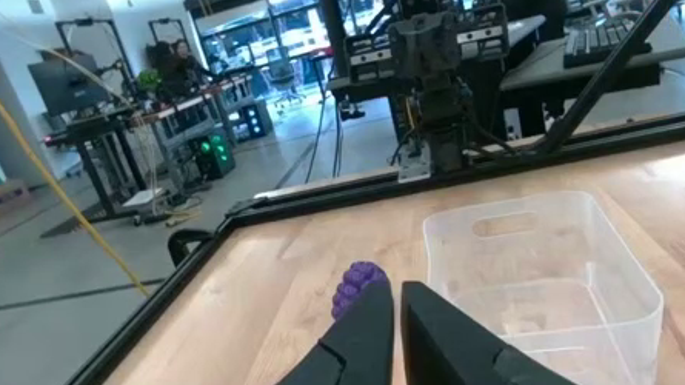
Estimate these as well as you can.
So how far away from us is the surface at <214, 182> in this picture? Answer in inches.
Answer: 201.1 inches.
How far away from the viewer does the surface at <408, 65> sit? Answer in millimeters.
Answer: 552 millimeters.
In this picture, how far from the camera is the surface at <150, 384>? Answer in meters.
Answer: 0.452 meters.
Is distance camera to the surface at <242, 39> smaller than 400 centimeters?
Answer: No.
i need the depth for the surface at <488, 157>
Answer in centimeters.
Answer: 75.8 centimeters.
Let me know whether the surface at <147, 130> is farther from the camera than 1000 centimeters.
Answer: No.
